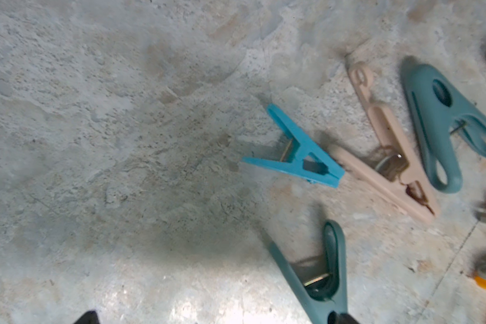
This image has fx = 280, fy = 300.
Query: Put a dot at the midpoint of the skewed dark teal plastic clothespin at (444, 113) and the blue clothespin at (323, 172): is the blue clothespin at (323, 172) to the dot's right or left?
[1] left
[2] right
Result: [1] left
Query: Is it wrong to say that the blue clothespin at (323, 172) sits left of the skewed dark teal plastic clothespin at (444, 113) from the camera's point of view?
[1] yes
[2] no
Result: [2] no
